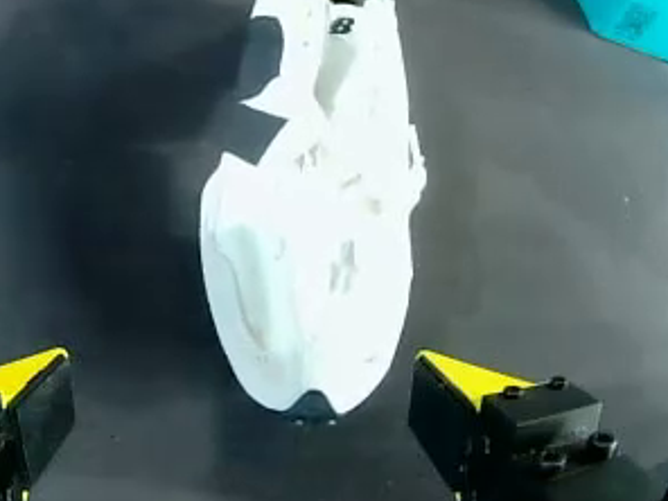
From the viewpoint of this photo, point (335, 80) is 216 mm away.
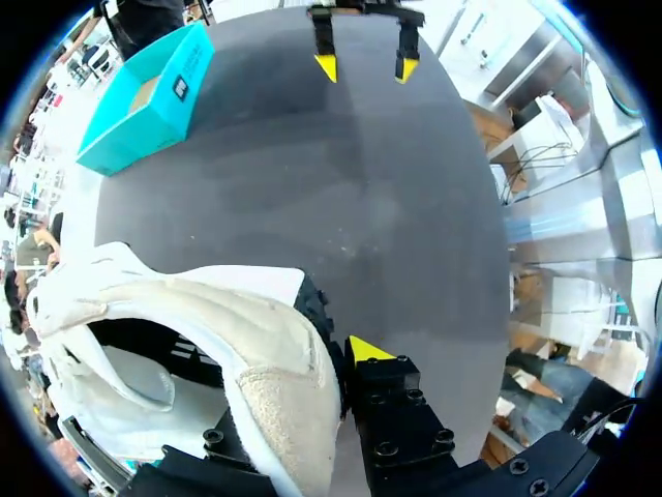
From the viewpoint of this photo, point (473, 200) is 349 mm away.
